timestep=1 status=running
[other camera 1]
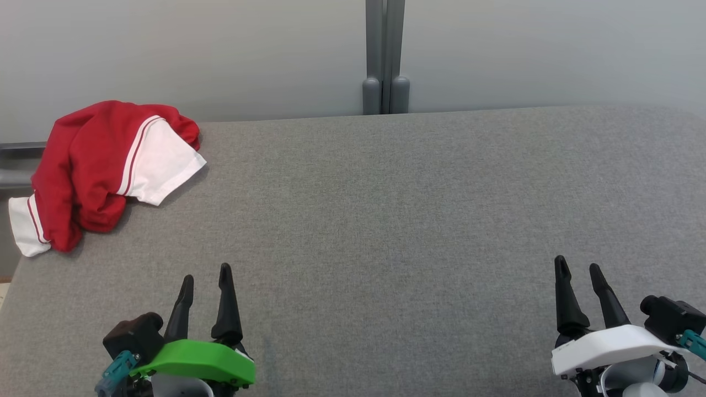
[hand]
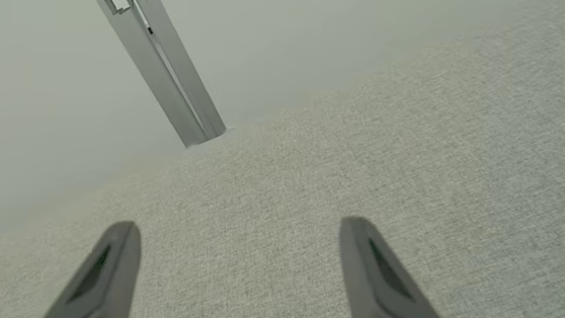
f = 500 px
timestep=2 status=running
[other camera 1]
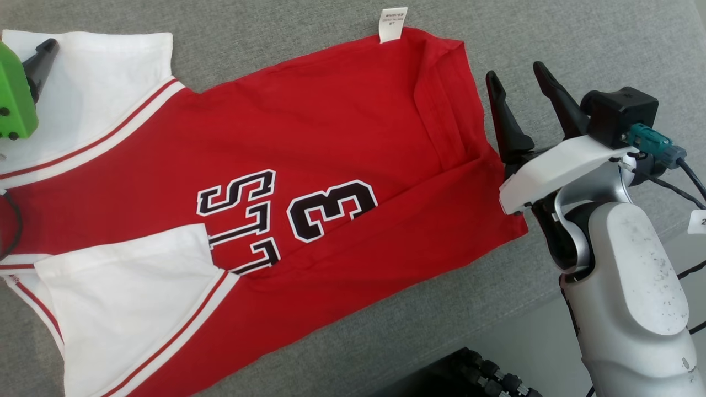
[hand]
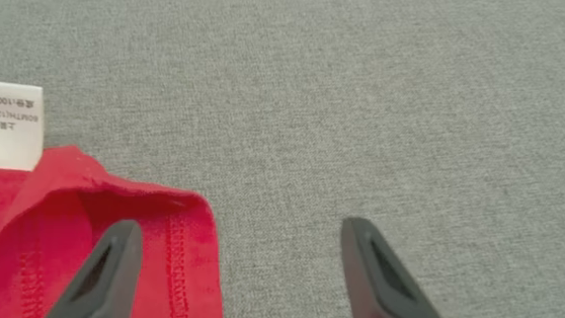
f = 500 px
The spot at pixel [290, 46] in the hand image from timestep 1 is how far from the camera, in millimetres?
742 mm
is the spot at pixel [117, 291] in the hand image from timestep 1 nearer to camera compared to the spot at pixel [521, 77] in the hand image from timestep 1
yes
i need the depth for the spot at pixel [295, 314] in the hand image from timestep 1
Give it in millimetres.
248 mm
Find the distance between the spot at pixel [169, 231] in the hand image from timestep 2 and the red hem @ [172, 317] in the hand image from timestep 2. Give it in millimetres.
30 mm
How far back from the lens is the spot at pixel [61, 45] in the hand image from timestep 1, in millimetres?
704 mm
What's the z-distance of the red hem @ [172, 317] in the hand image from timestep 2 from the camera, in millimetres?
144 mm
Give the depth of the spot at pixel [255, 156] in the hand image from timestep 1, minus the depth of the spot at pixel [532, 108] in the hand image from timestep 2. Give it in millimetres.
159 mm
